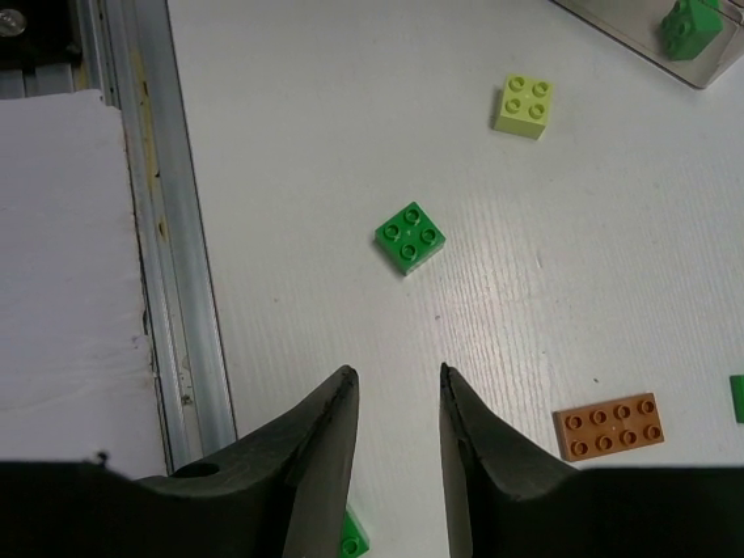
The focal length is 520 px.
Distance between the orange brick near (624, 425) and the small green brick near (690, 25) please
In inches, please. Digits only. 10.4
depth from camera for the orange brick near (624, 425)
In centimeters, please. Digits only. 32.1
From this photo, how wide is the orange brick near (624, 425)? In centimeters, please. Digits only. 3.1
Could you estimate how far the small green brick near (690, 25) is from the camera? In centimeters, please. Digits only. 33.4
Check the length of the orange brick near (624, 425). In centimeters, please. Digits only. 6.5
